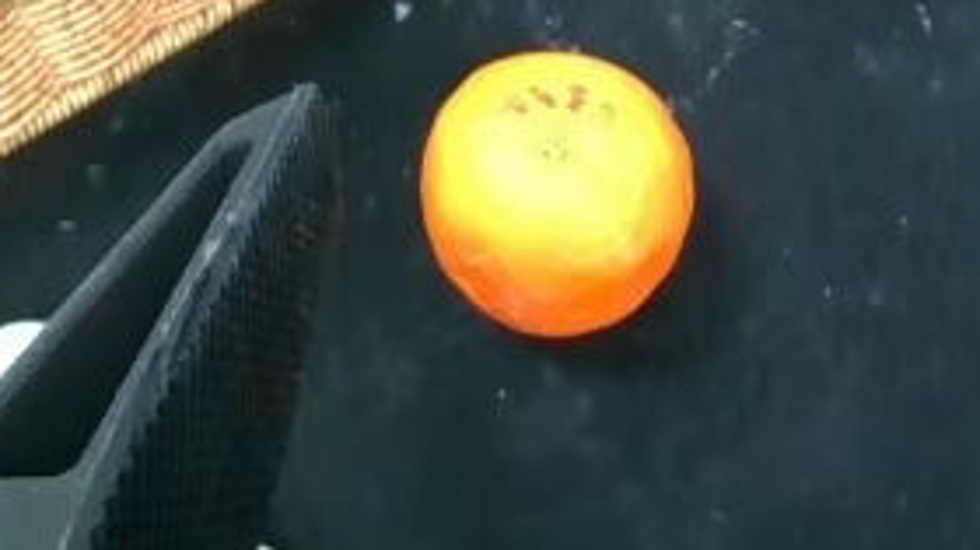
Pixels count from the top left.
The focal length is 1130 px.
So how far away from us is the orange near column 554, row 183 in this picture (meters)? roughly 0.273 m
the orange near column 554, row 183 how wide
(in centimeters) roughly 6.8 cm
